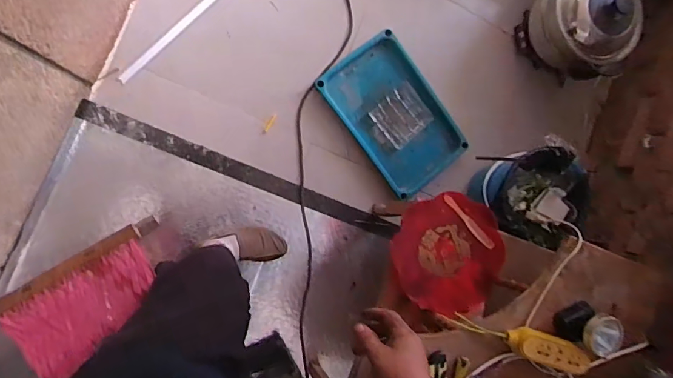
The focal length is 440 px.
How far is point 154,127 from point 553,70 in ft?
3.703

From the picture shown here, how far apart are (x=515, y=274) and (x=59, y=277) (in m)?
1.033

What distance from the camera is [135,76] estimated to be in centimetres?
114.5

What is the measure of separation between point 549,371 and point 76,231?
1.149 metres

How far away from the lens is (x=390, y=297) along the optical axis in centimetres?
98.2

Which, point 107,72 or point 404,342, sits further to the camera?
point 107,72

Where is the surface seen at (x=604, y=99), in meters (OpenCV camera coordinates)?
(0.779, -0.260, 1.271)

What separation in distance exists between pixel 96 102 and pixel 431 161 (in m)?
0.923

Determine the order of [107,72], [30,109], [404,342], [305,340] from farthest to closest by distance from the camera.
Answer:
[305,340] > [107,72] > [30,109] > [404,342]

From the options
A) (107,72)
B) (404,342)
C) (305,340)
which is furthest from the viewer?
(305,340)

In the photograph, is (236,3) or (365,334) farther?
(236,3)

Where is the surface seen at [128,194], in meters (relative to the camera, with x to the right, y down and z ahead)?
(-0.540, 0.013, 1.135)

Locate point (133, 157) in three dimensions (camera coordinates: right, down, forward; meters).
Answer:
(-0.524, -0.082, 1.127)

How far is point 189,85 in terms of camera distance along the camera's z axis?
1.178m

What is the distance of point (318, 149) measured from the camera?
4.122 feet

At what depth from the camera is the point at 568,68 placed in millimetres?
1204

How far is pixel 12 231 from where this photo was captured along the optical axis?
3.361 feet

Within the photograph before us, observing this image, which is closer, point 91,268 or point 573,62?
point 91,268

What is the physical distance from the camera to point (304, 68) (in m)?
1.232

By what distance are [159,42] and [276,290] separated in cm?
74.6

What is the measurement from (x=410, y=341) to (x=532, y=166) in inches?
30.63

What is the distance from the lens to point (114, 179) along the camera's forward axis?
1.122 m

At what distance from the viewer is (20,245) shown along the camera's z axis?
1072mm
